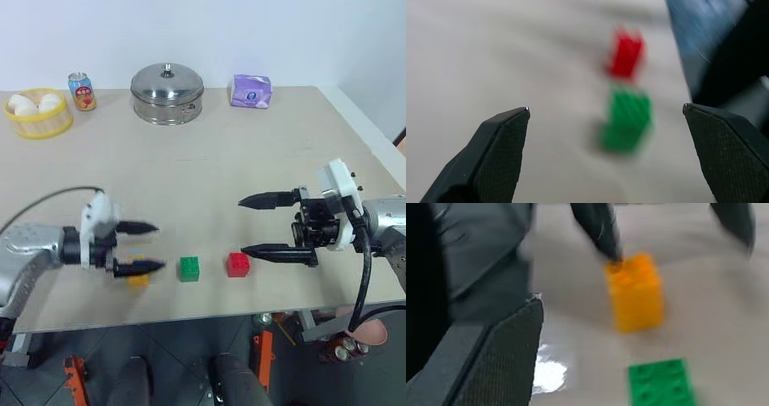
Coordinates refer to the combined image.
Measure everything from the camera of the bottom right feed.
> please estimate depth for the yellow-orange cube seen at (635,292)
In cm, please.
27.2 centimeters
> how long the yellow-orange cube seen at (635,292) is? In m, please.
0.049 meters
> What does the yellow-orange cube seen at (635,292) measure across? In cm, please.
3.1 centimeters
